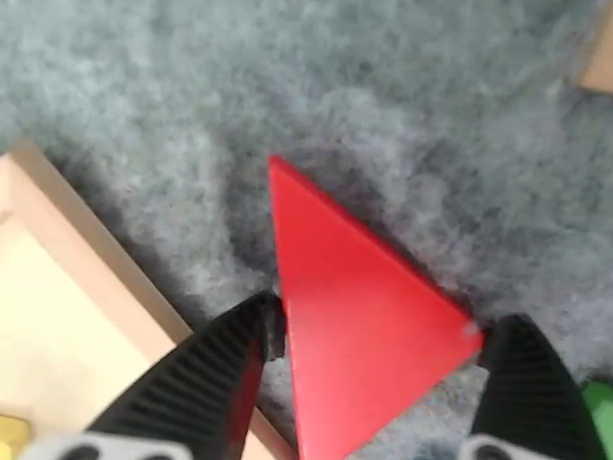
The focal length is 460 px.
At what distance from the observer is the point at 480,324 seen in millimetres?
116

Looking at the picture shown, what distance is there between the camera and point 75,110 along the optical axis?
0.102m

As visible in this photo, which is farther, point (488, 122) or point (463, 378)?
point (463, 378)

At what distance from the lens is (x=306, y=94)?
0.096 m

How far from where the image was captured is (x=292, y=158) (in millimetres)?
102

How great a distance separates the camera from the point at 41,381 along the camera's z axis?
13.7cm

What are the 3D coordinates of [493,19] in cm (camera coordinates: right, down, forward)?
(3.5, -4.0, 8.6)

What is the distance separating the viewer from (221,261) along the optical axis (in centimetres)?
11.5

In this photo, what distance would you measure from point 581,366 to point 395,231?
6.3cm

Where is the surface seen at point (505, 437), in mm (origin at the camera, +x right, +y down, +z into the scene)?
(34, 35, 77)

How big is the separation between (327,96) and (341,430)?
85mm

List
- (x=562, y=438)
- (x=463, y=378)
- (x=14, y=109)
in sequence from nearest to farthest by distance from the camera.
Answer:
1. (x=562, y=438)
2. (x=14, y=109)
3. (x=463, y=378)

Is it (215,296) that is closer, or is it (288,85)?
(288,85)

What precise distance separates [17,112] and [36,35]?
18mm

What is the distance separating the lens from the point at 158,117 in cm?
10.1

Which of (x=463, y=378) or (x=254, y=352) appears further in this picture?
(x=463, y=378)

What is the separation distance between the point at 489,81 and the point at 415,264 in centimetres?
4.4

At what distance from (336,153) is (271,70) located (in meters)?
0.022

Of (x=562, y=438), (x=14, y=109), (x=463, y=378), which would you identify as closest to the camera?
(x=562, y=438)

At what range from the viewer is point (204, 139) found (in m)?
0.102

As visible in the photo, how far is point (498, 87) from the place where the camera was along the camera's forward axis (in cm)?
9.1

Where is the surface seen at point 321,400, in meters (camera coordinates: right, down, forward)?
(0.004, 0.044, 0.118)

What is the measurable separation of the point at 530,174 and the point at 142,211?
89 millimetres
